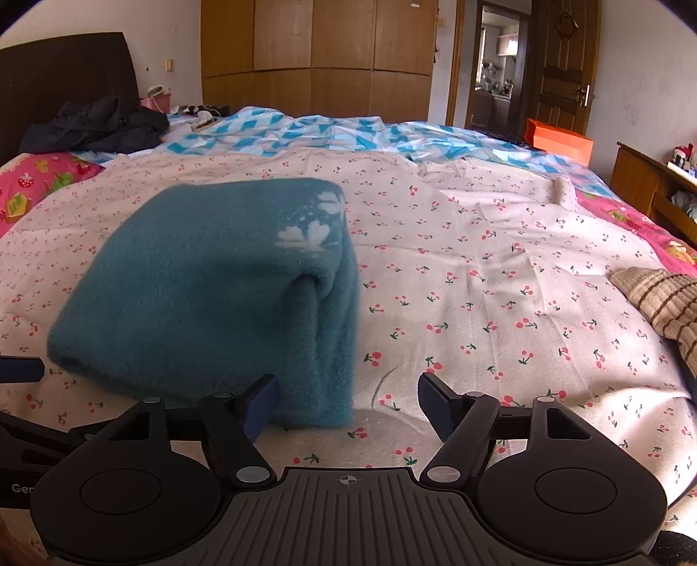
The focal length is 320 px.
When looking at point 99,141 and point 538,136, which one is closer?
point 99,141

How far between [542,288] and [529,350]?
0.288ft

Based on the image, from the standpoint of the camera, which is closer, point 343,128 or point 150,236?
point 150,236

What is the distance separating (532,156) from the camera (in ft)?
2.549

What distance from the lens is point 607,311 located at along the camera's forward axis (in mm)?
252

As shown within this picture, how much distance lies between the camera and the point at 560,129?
0.927 m

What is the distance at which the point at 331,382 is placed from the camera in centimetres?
18.5

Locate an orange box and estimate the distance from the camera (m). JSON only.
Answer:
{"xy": [560, 142], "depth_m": 0.893}

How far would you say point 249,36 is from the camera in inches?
63.99

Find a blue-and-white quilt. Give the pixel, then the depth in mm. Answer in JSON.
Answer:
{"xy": [331, 131], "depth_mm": 753}

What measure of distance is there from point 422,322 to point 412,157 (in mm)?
550

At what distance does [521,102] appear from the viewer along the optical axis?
2465 millimetres

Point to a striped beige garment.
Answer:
(662,301)

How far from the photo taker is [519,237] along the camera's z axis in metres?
0.369

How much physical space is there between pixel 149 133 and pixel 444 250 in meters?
0.930

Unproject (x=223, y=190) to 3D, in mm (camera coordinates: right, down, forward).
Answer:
(-125, -110, 295)

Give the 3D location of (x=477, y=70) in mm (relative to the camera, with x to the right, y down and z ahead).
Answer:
(1593, -2871, 3067)

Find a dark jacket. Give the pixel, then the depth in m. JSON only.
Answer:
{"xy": [96, 124], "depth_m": 0.588}

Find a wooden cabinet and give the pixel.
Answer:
(645, 183)

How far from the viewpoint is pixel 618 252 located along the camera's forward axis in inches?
14.02

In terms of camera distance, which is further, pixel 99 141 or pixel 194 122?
pixel 194 122

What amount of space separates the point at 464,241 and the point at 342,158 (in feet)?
0.875
